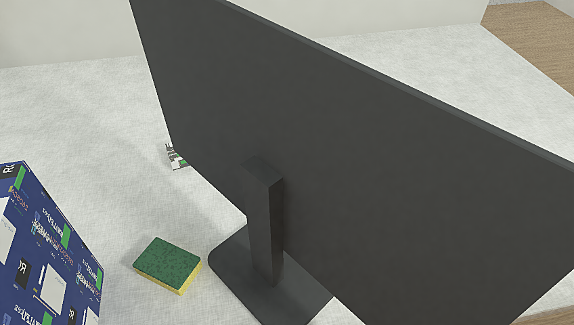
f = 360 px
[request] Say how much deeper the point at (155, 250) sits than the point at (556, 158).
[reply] 0.452 meters
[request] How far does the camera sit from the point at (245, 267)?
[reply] 0.663 meters
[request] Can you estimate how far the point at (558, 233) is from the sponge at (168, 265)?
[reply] 0.578 meters
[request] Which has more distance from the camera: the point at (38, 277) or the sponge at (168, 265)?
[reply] the sponge at (168, 265)
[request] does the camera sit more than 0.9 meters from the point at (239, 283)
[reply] no
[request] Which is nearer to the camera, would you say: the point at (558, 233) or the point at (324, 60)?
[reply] the point at (558, 233)
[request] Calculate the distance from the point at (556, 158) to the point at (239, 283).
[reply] 0.539 meters
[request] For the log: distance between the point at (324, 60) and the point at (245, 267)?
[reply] 0.468 meters
